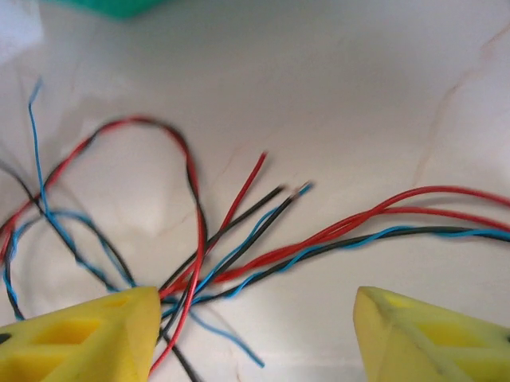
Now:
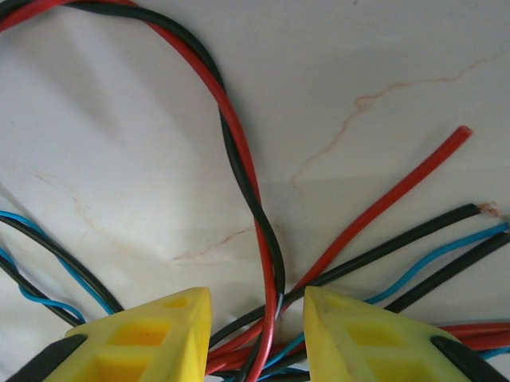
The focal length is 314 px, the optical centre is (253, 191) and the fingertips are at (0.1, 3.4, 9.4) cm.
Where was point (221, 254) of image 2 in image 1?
[180, 228]
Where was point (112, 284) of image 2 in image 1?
[126, 254]
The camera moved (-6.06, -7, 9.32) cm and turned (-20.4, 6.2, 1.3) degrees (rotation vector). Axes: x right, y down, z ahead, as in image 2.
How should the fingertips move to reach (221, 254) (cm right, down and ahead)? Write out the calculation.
Match in image 1: (180, 228)
Lens distortion: small
With the camera's turn undone = (180, 228) rotated by (20.4, -6.2, -1.3) degrees = (140, 116)
Disparity in y = 116 - 254 = -138 px
Pixels from centre = 116 - 191 = -75 px
Depth = (focal length * move down - pixels from centre * move ahead) / disparity = (314 * (-7) - (-75) * 9.32) / (-138) = (-2198 - (-699)) / (-138) = -1499 / (-138) = 10.9 cm
Right of the camera = (x - centre x) * depth / focal length = (221 - 253) * 10.9 / 314 = -1.1 cm
Down from the camera = (y - centre y) * depth / focal length = (254 - 191) * 10.9 / 314 = 2.2 cm
Offset = (right, down, depth) - fingertips = (-1.1, 2.2, 10.9) - (0.1, 3.4, 9.4) = (-1.2, -1.2, 1.5) cm
If I closed now, would that point be between the fingertips? no
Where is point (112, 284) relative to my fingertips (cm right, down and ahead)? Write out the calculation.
Match in image 1: (126, 254)
Lens distortion: small
With the camera's turn undone = (126, 254) rotated by (20.4, -6.2, -1.3) degrees = (86, 145)
Disparity in y = 145 - 284 = -139 px
Pixels from centre = 145 - 191 = -46 px
Depth = (focal length * move down - pixels from centre * move ahead) / disparity = (314 * (-7) - (-46) * 9.32) / (-139) = (-2198 - (-428.72)) / (-139) = -1769.28 / (-139) = 12.7 cm
Right of the camera = (x - centre x) * depth / focal length = (112 - 253) * 12.7 / 314 = -5.7 cm
Down from the camera = (y - centre y) * depth / focal length = (284 - 191) * 12.7 / 314 = 3.8 cm
Offset = (right, down, depth) - fingertips = (-5.7, 3.8, 12.7) - (0.1, 3.4, 9.4) = (-5.8, 0.4, 3.3) cm
If I closed now, would that point be between the fingertips? no
